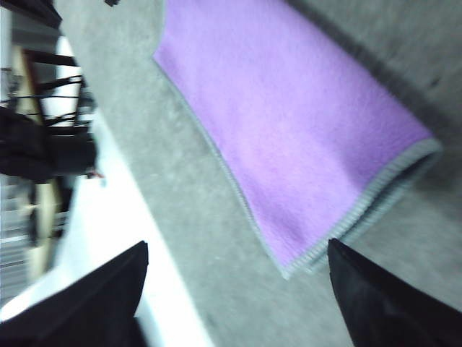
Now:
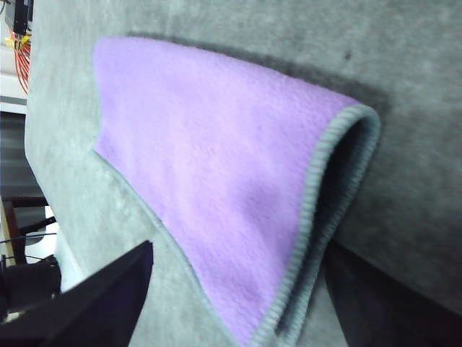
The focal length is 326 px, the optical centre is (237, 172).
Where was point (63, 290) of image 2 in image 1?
[98, 165]
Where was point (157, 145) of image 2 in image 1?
[225, 82]
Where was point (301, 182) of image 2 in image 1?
[365, 184]
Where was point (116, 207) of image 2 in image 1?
[168, 116]
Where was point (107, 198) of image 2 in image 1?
[159, 104]
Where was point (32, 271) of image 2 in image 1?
[74, 144]
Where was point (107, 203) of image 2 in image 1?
[157, 108]
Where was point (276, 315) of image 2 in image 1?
[313, 255]
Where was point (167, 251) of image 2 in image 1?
[217, 173]
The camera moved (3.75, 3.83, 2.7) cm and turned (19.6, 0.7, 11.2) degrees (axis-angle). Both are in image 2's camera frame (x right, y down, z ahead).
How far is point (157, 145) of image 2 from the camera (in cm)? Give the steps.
In image 1: (225, 82)
Lens distortion: small
Without the rotation = (225, 82) rotated by (-19.6, -0.7, -11.2) degrees = (215, 199)
Parallax in x = 215 - 157 = 58 px
Pixels from centre = 215 - 237 = -22 px
Depth = (focal length × move right - pixels from centre × move ahead) / parallax = (326 × 3.75 - (-22) × 2.7) / 58 = (1222.5 - (-59.4)) / 58 = 1281.9 / 58 = 22.1 cm
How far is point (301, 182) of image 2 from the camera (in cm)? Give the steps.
In image 1: (365, 184)
Lens distortion: small
Without the rotation = (365, 184) rotated by (-19.6, -0.7, -11.2) degrees = (379, 273)
Parallax in y = 273 - 182 = 91 px
Pixels from centre = 273 - 172 = 101 px
Depth = (focal length × move down - pixels from centre × move ahead) / parallax = (326 × 3.83 - 101 × 2.7) / 91 = (1248.58 - 272.7) / 91 = 975.88 / 91 = 10.7 cm
